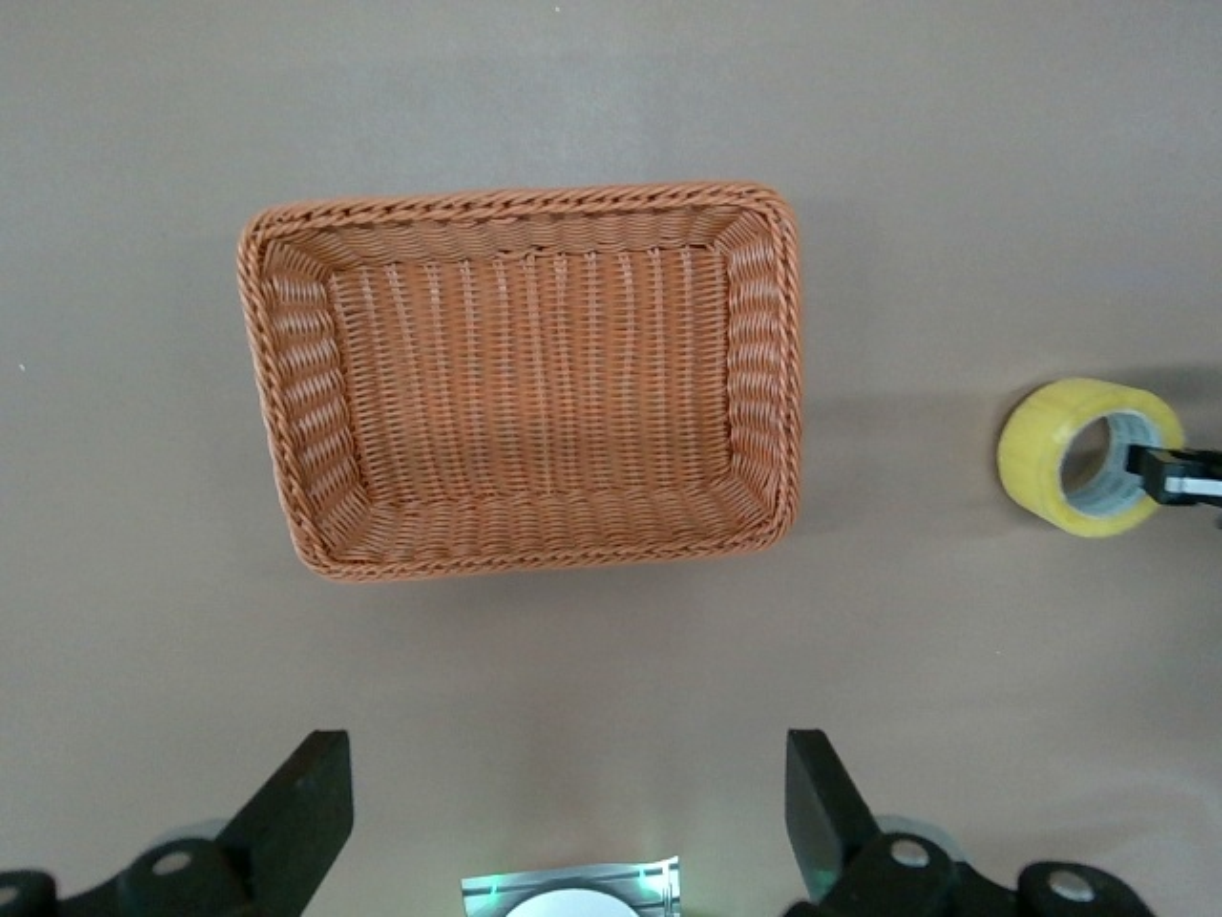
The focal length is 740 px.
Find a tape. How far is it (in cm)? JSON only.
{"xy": [1089, 457], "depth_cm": 58.2}
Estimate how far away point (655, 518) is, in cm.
53.0
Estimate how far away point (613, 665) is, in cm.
60.0
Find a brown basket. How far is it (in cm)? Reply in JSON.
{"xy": [526, 383], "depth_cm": 53.0}
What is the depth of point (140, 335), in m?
0.504
